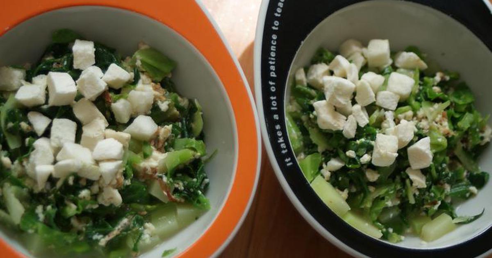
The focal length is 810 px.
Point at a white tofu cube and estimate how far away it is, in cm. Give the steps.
Pixel: (75, 153)
Endpoints: (59, 150), (91, 156)
Apparent size = sqrt((91 - 59)**2 + (156 - 150)**2) = 33 px
Actual size ~ 1.5 cm
Distance = focal length * actual size / apparent size = 810 * 1.5 / 33 = 36.8 cm
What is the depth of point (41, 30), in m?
0.394
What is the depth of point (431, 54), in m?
0.474
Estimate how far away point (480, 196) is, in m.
0.457
